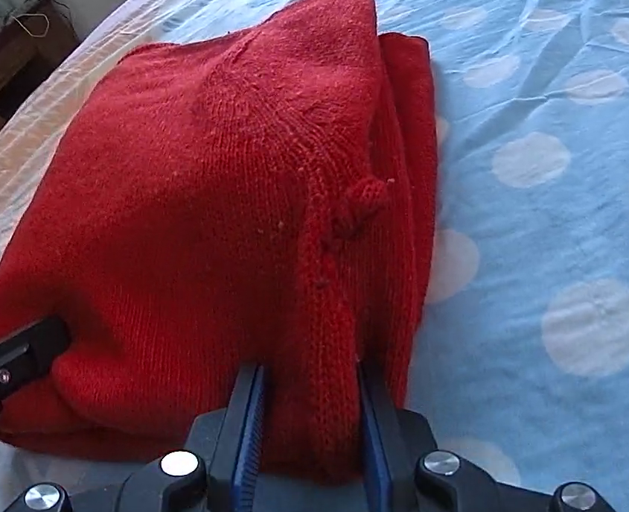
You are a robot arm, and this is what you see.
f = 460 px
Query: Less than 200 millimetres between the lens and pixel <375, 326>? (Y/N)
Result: Y
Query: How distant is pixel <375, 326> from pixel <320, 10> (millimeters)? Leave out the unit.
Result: 156
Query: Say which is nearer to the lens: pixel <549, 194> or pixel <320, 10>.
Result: pixel <549, 194>
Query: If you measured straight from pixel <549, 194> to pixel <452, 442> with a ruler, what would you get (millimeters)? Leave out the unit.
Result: 104
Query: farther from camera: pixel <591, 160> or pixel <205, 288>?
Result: pixel <591, 160>
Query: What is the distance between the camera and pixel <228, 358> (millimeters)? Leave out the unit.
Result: 128
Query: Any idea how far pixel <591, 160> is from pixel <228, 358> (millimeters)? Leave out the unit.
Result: 165
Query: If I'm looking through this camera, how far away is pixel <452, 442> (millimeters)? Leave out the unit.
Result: 125
